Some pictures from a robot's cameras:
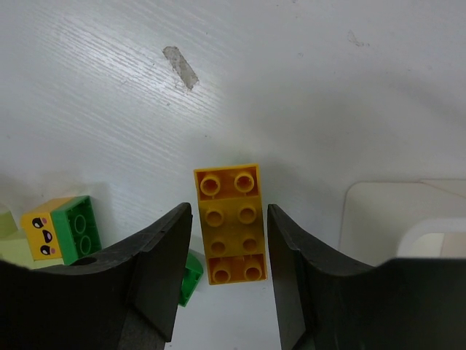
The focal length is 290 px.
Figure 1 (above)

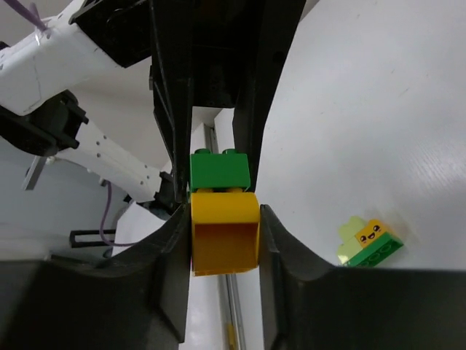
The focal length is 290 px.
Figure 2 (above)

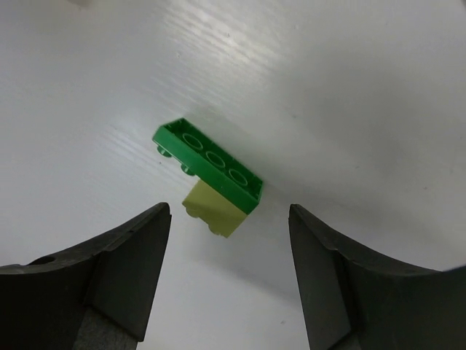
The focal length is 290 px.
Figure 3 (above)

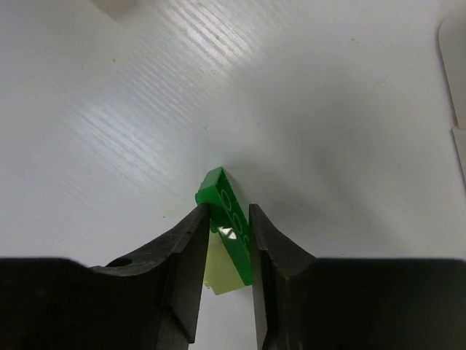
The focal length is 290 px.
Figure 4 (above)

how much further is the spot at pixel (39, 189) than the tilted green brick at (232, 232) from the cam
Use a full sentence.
Relative to the tilted green brick at (232, 232), the spot at pixel (39, 189) is further back by 0.037 metres.
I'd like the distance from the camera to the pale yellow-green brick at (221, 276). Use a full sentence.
The pale yellow-green brick at (221, 276) sits 0.158 metres from the camera.
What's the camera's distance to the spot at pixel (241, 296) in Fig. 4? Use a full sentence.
The spot at pixel (241, 296) in Fig. 4 lies at roughly 0.203 metres from the camera.
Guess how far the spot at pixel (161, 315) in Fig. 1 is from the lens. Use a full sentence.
Looking through the camera, the spot at pixel (161, 315) in Fig. 1 is about 0.095 metres away.
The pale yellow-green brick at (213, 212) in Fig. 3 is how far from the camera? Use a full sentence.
The pale yellow-green brick at (213, 212) in Fig. 3 appears at a camera distance of 0.157 metres.
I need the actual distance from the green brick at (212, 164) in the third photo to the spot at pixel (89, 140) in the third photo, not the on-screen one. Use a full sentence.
From the green brick at (212, 164) in the third photo to the spot at pixel (89, 140) in the third photo it is 0.092 metres.
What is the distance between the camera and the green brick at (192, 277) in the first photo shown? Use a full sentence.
Measured from the camera, the green brick at (192, 277) in the first photo shown is 0.201 metres away.
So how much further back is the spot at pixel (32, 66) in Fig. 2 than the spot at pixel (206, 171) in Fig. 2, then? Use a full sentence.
The spot at pixel (32, 66) in Fig. 2 is farther from the camera than the spot at pixel (206, 171) in Fig. 2 by 0.137 metres.
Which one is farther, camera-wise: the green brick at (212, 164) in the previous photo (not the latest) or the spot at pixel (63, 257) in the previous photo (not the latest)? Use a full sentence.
Of the green brick at (212, 164) in the previous photo (not the latest) and the spot at pixel (63, 257) in the previous photo (not the latest), the camera is farther from the green brick at (212, 164) in the previous photo (not the latest).
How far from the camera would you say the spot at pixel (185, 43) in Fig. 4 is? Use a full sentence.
Measured from the camera, the spot at pixel (185, 43) in Fig. 4 is 0.150 metres away.
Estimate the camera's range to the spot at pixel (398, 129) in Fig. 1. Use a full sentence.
The spot at pixel (398, 129) in Fig. 1 is at a depth of 0.200 metres.
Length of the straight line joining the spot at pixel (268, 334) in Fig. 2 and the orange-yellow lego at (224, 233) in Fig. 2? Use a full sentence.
The distance separating the spot at pixel (268, 334) in Fig. 2 and the orange-yellow lego at (224, 233) in Fig. 2 is roughly 0.047 metres.
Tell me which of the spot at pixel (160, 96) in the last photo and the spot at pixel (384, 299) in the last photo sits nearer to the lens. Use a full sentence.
Of the spot at pixel (160, 96) in the last photo and the spot at pixel (384, 299) in the last photo, the shallower in depth is the spot at pixel (384, 299) in the last photo.
